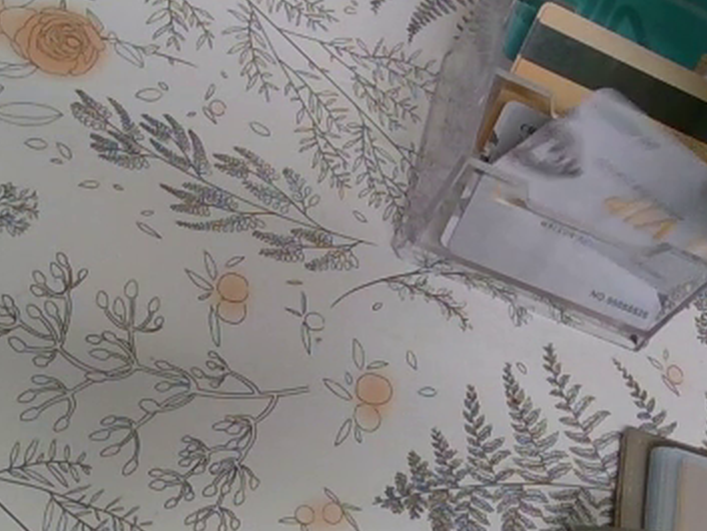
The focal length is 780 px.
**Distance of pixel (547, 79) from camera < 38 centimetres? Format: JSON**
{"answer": true}

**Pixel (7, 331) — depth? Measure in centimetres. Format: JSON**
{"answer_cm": 23.1}

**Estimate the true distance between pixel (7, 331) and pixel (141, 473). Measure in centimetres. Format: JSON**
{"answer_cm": 5.8}

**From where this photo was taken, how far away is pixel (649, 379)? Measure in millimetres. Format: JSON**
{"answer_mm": 297}

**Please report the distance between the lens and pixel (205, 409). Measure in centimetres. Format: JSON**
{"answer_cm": 24.1}

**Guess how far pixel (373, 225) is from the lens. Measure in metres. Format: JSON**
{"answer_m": 0.283}

